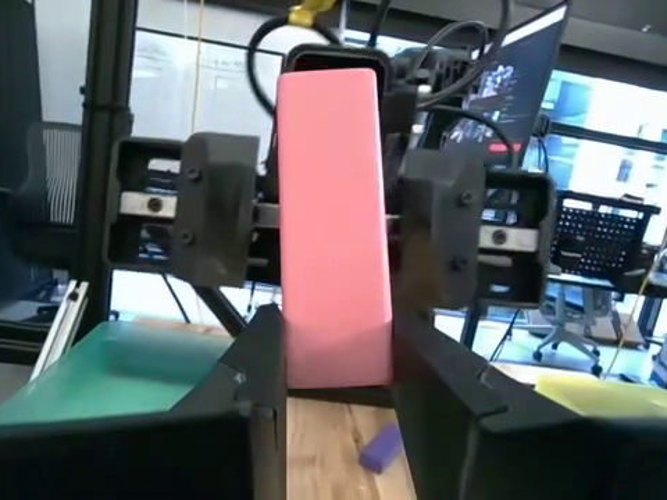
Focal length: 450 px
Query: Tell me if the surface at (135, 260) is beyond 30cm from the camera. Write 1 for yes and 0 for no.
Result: 0
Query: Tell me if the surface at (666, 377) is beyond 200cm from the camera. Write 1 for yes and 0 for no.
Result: 1
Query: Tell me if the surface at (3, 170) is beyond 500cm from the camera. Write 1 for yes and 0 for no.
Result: 0
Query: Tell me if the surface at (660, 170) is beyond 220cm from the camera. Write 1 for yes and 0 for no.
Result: 1
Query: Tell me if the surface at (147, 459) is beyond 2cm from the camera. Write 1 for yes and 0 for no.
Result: 1
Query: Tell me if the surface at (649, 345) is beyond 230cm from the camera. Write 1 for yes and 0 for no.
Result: 1
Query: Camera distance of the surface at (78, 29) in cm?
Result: 243cm
